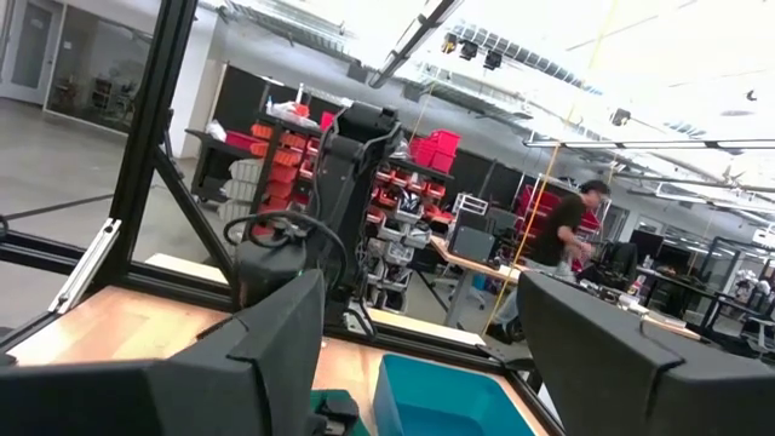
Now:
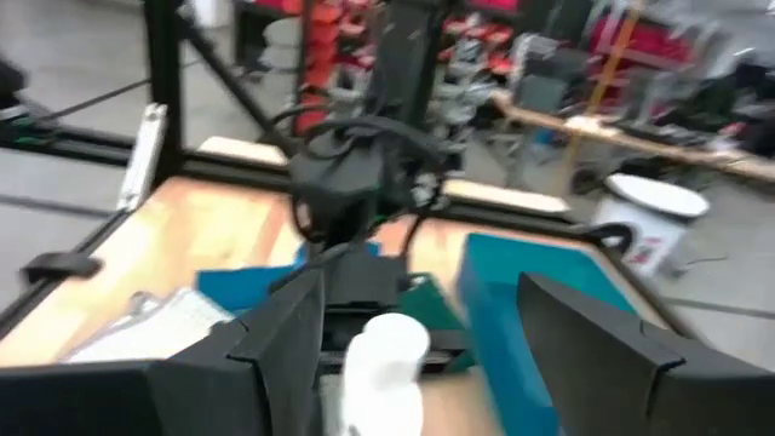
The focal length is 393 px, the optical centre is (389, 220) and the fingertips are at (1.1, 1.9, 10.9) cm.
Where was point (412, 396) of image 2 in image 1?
out of view
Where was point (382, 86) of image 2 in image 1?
[315, 210]
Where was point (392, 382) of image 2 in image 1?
out of view
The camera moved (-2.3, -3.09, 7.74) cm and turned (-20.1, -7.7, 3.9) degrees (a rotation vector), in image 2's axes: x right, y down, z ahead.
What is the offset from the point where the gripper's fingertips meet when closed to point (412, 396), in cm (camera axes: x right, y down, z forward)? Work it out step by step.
In image 1: out of view, so can't triangulate
Estimated depth ≈ 17.2 cm
Right of the camera = (x − centre x) × depth / focal length = (412 − 389) × 17.2 / 393 = 1.0 cm
Down from the camera = (y − centre y) × depth / focal length = (396 − 220) × 17.2 / 393 = 7.7 cm
From the fingertips = (right, down, depth) − fingertips = (1.0, 7.7, 17.2) − (1.1, 1.9, 10.9) = (-0.1, 5.8, 6.3) cm
Between the fingers? no
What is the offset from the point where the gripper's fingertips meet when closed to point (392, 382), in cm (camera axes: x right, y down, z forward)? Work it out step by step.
In image 1: out of view, so can't triangulate
Estimated depth ≈ 16.4 cm
Right of the camera = (x − centre x) × depth / focal length = (392 − 389) × 16.4 / 393 = 0.1 cm
Down from the camera = (y − centre y) × depth / focal length = (382 − 220) × 16.4 / 393 = 6.8 cm
From the fingertips = (right, down, depth) − fingertips = (0.1, 6.8, 16.4) − (1.1, 1.9, 10.9) = (-1.0, 4.9, 5.5) cm
Between the fingers? no
